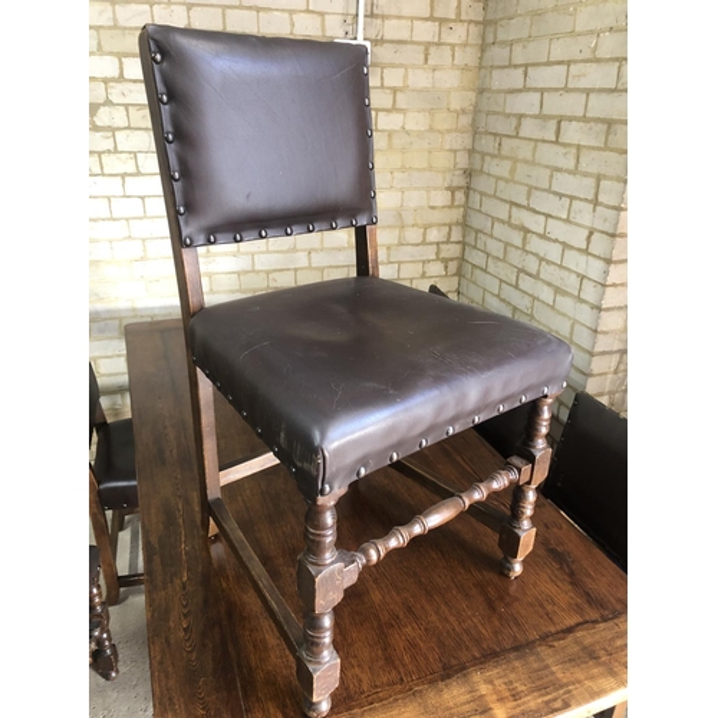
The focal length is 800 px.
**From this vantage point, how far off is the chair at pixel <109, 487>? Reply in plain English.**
Approximately 2.34 meters.

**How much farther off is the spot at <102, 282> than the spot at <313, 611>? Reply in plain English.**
1.38 meters behind.

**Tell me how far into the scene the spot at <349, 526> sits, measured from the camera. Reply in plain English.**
I'd say 1.89 meters.

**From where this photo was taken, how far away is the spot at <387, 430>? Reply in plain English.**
1.33 meters or so.

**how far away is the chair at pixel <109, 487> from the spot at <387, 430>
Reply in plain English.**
They're about 1.29 meters apart.

